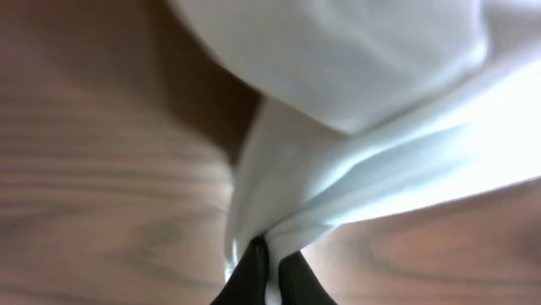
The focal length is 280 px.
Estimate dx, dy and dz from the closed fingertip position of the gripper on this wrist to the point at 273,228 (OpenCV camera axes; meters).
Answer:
(0.001, -0.006, 0.006)

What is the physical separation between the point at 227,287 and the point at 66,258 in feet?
0.386

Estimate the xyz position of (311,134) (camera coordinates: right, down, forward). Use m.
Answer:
(0.015, -0.007, 0.108)

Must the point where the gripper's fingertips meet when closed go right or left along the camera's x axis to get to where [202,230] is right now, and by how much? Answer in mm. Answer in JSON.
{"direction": "left", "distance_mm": 33}

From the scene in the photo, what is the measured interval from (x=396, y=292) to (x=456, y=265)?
0.123 feet

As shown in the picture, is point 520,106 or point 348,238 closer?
point 520,106

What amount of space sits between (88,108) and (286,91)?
0.073 metres

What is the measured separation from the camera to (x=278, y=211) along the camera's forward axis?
106mm

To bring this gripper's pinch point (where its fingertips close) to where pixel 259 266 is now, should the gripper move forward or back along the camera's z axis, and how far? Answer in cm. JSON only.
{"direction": "back", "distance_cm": 2.5}

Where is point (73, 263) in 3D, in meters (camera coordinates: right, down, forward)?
(-0.098, 0.054, 0.134)

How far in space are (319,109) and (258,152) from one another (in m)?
0.029

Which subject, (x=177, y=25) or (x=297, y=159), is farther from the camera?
(x=297, y=159)

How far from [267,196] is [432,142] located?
0.235ft

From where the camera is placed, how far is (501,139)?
115mm

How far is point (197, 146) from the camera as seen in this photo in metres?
0.109

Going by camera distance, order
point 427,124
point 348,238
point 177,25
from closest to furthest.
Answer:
point 177,25 → point 427,124 → point 348,238

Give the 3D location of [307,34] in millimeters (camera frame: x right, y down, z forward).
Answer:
(11, -39, 90)

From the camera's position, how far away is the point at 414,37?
0.091 metres

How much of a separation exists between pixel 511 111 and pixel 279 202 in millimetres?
100

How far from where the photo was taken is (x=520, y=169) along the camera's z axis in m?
0.125

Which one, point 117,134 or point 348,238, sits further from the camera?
point 348,238

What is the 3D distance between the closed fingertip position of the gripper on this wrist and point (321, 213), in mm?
31

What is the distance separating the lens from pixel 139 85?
9.6cm

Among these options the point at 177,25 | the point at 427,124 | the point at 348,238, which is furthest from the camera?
the point at 348,238

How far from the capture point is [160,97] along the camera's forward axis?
0.099 m

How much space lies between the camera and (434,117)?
0.352ft

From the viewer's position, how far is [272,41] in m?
0.091
